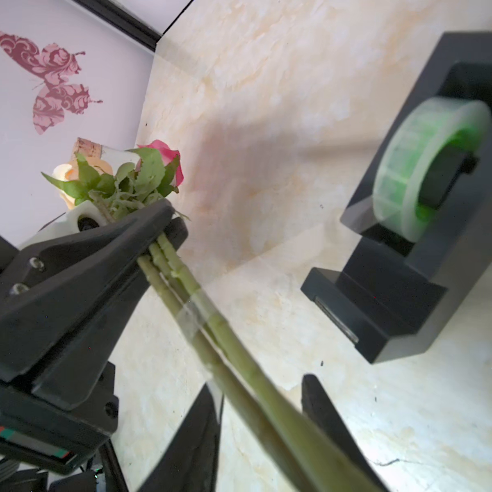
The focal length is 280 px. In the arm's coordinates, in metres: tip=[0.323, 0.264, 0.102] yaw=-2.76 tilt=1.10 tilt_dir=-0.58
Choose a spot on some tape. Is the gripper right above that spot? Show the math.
Tape: at (444, 121)
Spot straight below the gripper: (382, 378)
Offset right in the image: about 0.065 m
Offset up in the image: about 0.077 m
Image right, in the arm's axes = (cos(yaw), sin(yaw)) = (cos(-2.76), sin(-2.76)) = (-0.928, -0.372)
Image up, in the arm's axes = (-sin(yaw), cos(yaw)) = (0.372, -0.928)
Move = offset right * image right + offset up * image up = 0.065 * (-0.928, -0.372) + 0.077 * (0.372, -0.928) = (-0.032, -0.096) m
Target = tip + move = (0.323, 0.264) + (-0.032, -0.096) = (0.291, 0.168) m
Length of the move = sqrt((-0.032)^2 + (-0.096)^2) = 0.101 m
Lined up (within 0.02 m)? 0.101 >= 0.02, so no
